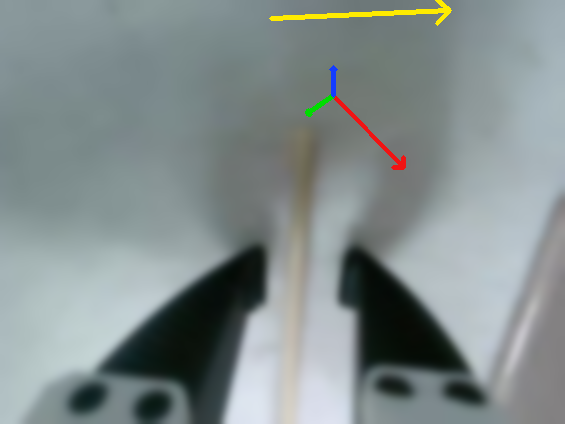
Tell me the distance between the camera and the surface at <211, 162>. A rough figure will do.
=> 5 in.
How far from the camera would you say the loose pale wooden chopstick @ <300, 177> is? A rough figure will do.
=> 5 in.
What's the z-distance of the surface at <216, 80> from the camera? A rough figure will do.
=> 4 in.
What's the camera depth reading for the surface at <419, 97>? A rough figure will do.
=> 5 in.
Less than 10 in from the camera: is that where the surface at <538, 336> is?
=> Yes.
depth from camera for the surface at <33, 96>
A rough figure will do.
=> 5 in.
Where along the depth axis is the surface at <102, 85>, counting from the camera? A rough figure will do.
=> 4 in.
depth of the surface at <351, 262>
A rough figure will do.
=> 5 in.
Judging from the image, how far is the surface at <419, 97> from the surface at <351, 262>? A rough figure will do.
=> 2 in.
